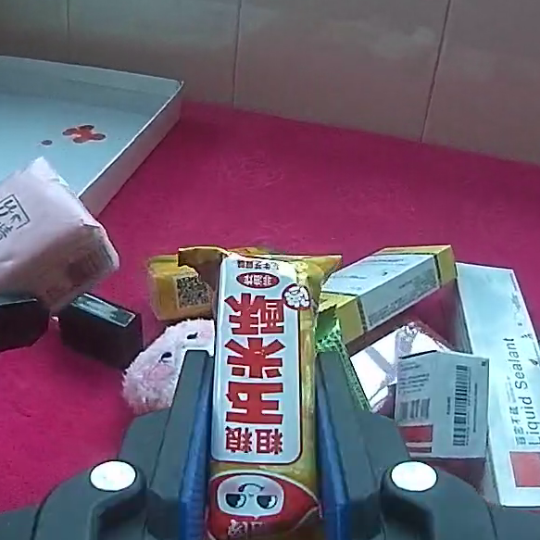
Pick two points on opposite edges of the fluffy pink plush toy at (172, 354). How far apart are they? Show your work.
Physical size ~ 5.3 cm
Edges: (131, 409), (199, 319)
Size in pixels = sqrt((199 - 131)**2 + (409 - 319)**2) = 113 px
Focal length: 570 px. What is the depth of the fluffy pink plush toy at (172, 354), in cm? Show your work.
Depth = focal length * physical size / size in pixels = 570 * 5.3 / 113 = 26.7 cm
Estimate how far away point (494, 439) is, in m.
0.231
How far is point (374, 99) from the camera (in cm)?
55.3
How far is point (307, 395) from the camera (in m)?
0.102
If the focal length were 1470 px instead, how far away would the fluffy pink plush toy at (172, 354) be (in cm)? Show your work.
Depth = focal length * physical size / size in pixels = 1470 * 5.3 / 113 = 68.9 cm
